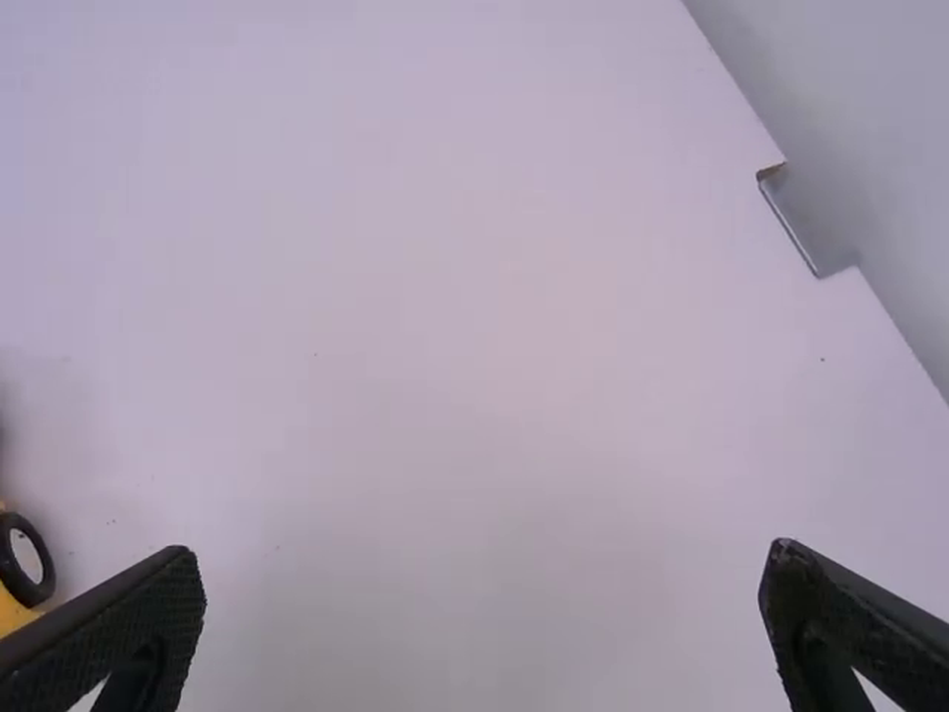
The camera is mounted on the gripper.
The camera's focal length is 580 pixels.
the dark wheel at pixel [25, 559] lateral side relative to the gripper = left
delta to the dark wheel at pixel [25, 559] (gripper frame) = left: 120 mm, down: 41 mm, forward: 44 mm
